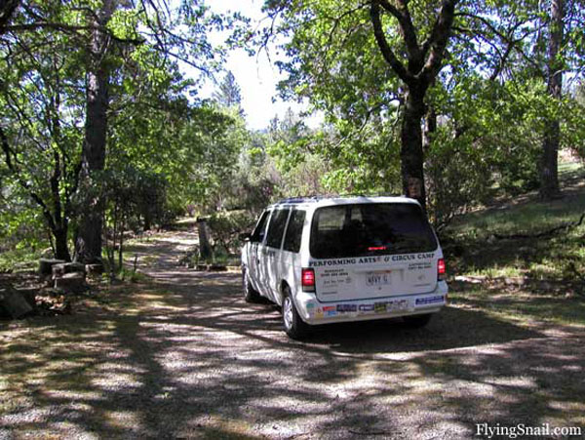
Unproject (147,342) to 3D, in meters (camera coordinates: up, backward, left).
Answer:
(-1.67, -6.62, 1.96)

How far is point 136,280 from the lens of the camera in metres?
12.6

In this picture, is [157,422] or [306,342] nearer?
[157,422]

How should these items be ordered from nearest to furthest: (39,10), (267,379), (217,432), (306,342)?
1. (217,432)
2. (267,379)
3. (306,342)
4. (39,10)

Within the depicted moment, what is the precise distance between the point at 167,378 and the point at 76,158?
11371 mm

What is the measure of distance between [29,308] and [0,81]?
5.00m

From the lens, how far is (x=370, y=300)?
6.03m

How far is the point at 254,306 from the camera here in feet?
30.1

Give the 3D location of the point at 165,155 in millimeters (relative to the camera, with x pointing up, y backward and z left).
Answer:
(2607, -19781, 5155)

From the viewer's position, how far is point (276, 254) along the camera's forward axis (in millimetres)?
7285

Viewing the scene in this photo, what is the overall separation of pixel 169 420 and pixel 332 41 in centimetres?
1132

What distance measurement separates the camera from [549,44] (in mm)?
13617

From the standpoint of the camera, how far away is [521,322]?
7027 millimetres

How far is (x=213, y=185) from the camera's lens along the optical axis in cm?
3353

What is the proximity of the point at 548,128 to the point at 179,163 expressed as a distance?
46.6 ft

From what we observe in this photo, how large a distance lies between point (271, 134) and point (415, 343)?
22849mm

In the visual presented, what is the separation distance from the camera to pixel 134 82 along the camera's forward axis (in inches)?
500

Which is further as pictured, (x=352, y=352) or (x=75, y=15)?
(x=75, y=15)

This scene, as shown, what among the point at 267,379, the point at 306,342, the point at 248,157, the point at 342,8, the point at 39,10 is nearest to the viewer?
the point at 267,379

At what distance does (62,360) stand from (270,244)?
335 cm

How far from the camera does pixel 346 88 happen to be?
1402 centimetres

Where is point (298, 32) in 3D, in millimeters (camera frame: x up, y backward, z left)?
(5050, -13172, -171)

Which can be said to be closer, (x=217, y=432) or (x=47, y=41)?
(x=217, y=432)
